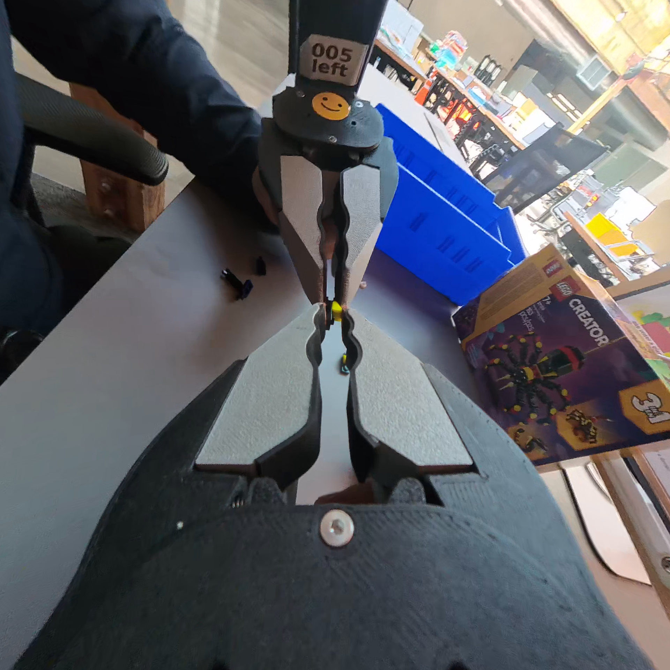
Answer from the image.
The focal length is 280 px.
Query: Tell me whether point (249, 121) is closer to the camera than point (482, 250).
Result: yes
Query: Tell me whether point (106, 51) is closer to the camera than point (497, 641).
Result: no
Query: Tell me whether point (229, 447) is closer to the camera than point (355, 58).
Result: yes
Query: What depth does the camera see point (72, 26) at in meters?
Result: 0.220
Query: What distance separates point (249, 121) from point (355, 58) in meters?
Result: 0.145
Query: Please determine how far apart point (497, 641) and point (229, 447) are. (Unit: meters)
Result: 0.058
